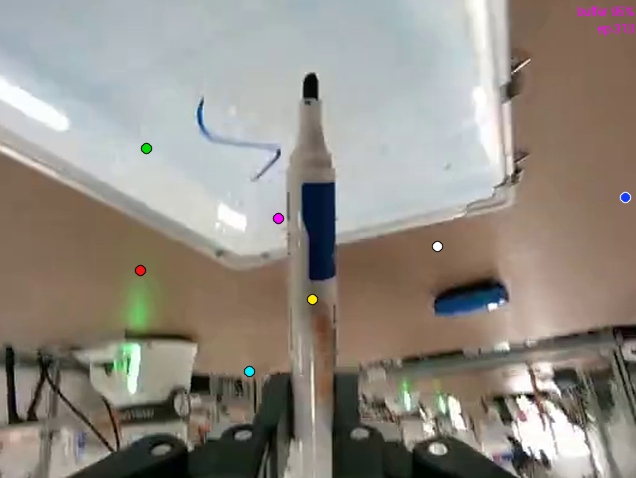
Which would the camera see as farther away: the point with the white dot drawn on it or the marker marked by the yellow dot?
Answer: the point with the white dot drawn on it
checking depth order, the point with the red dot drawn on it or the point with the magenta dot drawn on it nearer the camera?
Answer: the point with the magenta dot drawn on it
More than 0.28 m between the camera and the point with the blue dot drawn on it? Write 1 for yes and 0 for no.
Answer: 1
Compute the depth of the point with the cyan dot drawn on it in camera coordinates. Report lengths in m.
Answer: 1.324 m
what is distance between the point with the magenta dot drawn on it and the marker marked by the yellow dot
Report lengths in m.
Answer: 0.298 m
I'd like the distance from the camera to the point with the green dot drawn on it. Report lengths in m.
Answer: 0.312 m
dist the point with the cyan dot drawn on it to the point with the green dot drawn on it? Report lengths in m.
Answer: 1.106 m
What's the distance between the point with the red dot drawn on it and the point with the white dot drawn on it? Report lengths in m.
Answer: 0.343 m
